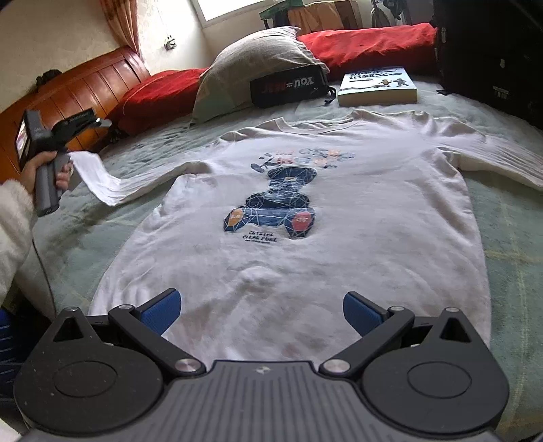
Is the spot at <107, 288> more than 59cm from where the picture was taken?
no
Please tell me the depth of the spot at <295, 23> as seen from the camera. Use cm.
132.4
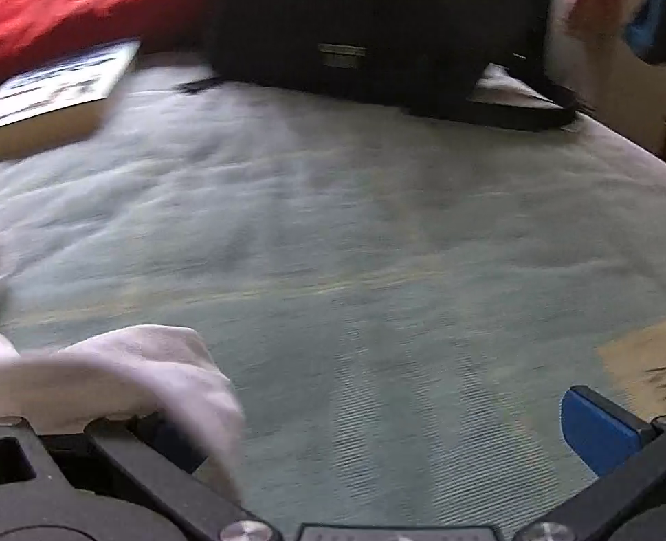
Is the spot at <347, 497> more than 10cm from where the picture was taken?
yes
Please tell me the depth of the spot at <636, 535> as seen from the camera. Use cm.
4.9
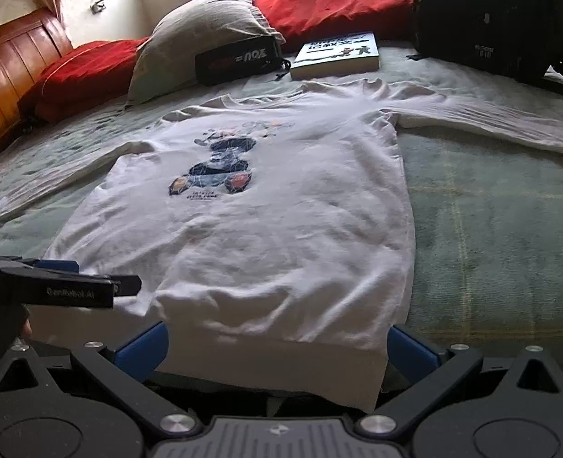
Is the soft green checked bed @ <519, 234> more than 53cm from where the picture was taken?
no
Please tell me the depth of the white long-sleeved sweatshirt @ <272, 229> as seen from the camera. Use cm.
30.2
